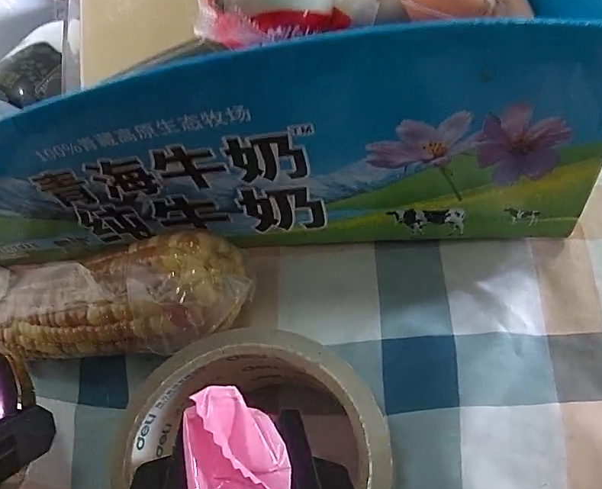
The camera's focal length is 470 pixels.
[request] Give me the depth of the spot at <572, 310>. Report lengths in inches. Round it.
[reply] Depth: 7 inches.
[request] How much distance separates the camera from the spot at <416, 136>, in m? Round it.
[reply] Estimated at 0.14 meters.
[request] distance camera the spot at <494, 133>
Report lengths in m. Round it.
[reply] It's roughly 0.14 meters from the lens.
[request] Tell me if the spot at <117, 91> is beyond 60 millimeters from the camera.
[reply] yes
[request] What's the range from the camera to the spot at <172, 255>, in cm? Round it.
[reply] About 16 centimeters from the camera.
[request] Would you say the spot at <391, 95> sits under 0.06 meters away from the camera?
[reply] no
